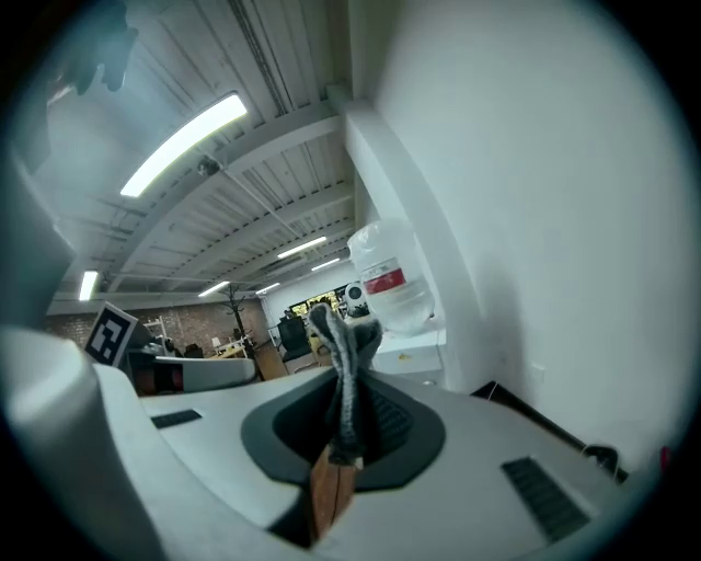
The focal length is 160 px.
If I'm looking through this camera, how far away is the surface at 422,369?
About 20.8 in.
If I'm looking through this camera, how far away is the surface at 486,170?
About 19.8 in.
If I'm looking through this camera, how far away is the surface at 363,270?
About 25.5 in.
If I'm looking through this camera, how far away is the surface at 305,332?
About 100.0 in.
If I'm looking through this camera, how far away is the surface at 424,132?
About 27.8 in.
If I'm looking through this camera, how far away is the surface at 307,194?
About 106.9 in.
